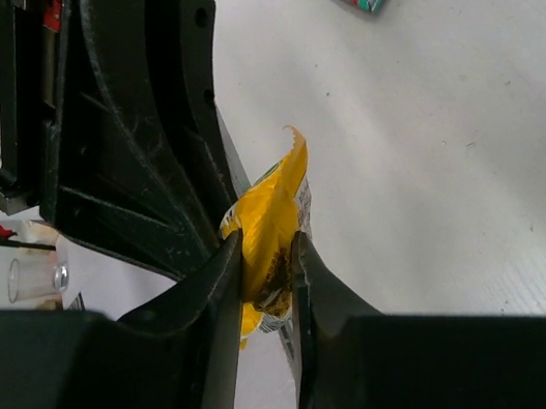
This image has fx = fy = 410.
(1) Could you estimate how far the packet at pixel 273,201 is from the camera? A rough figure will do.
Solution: 0.14 metres
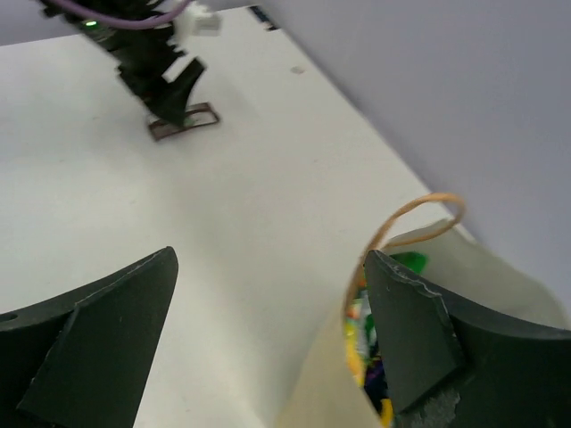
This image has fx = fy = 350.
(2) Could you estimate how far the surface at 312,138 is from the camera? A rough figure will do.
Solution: 0.70 metres
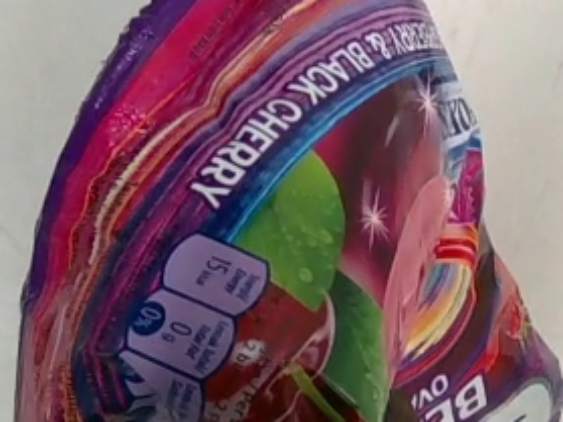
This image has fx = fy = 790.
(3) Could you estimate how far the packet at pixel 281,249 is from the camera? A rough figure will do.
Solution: 0.09 metres
